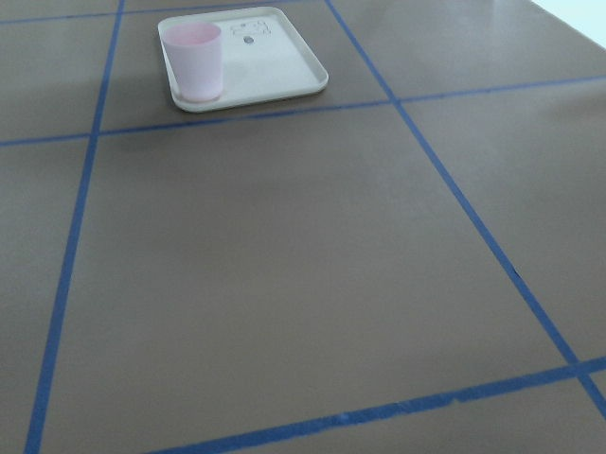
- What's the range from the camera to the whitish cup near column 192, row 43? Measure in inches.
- It's about 23.1 inches away.
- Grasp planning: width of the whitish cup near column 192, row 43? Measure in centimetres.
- The whitish cup near column 192, row 43: about 6.6 centimetres.
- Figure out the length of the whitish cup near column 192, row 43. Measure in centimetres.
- Roughly 10.2 centimetres at its longest.
